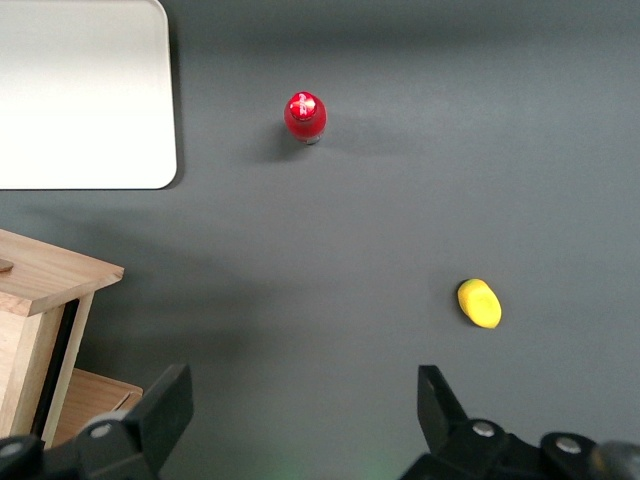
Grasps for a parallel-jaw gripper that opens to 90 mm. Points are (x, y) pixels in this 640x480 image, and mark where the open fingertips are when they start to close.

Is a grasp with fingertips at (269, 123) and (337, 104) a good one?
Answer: Yes

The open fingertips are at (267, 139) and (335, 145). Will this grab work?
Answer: No

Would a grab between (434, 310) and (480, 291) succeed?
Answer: No

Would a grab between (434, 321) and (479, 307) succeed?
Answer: No

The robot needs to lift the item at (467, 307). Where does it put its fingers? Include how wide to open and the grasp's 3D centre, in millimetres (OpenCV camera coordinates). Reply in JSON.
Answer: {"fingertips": [[451, 316], [499, 288]], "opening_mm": 88, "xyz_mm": [241, 98, 613]}

